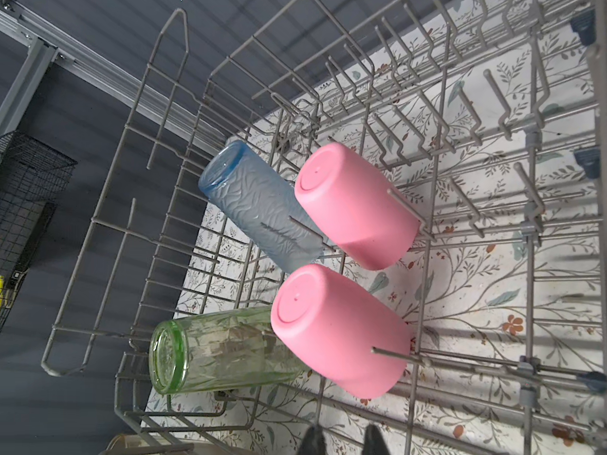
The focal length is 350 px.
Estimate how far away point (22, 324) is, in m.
0.63
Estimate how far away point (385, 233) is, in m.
0.31
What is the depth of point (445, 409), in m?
0.30
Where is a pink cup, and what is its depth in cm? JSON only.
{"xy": [331, 321], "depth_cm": 24.4}
